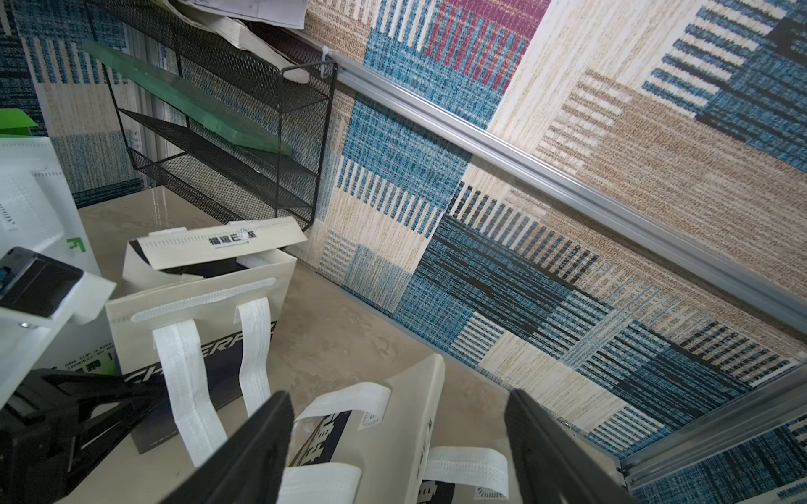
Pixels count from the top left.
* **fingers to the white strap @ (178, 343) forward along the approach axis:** 113 millimeters
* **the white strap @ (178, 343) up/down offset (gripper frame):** 81 millimeters down
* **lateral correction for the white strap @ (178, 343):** 184 millimeters left
